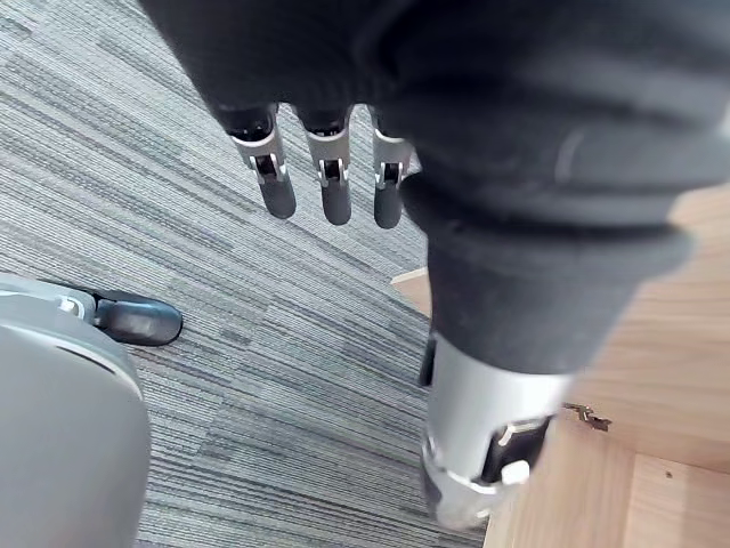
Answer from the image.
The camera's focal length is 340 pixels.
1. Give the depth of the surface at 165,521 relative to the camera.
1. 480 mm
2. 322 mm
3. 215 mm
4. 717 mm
1
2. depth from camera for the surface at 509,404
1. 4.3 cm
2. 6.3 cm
2
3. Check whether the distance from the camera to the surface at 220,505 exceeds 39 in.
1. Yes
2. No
2
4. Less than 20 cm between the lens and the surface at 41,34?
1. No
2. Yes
1
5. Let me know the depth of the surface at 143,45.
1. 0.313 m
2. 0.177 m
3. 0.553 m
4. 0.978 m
3
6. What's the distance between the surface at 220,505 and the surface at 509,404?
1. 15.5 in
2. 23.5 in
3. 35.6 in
2
